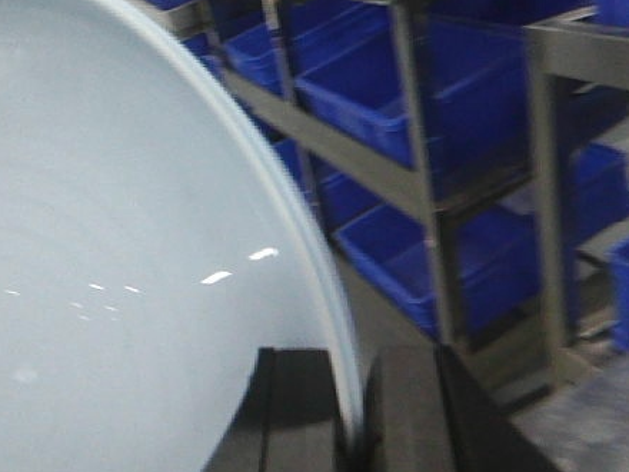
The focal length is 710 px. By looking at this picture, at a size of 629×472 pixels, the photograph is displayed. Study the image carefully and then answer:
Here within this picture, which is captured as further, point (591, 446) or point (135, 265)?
point (591, 446)

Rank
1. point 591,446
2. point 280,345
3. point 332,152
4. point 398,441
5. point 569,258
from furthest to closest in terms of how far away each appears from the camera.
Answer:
point 332,152, point 569,258, point 591,446, point 280,345, point 398,441

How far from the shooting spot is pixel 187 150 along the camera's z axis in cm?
14.5

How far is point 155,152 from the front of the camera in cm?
14.9

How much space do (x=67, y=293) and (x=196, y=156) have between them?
0.046 m

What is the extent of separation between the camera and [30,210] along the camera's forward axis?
16.1cm

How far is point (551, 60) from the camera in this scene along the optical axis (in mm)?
872

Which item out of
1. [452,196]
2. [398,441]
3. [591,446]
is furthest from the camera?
[452,196]

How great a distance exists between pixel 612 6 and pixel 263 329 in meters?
0.816

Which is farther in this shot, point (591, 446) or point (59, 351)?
point (591, 446)

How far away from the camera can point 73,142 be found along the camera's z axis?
0.510 ft

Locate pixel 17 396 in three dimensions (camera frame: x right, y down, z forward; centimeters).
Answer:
(-6.6, 3.6, 16.5)

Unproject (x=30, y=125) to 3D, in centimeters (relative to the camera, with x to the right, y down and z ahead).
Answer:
(-6.1, -2.4, 15.7)

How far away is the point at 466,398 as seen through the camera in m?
0.097

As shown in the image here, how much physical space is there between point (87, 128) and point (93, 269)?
31mm

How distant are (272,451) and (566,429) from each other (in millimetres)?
287

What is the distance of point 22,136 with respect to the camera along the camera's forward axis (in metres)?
0.159

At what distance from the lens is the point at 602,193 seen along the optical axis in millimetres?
1584

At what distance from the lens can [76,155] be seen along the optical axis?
0.156 m

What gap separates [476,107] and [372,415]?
3.997 feet

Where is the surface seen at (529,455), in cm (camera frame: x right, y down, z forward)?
(2.5, 2.6, 8.3)
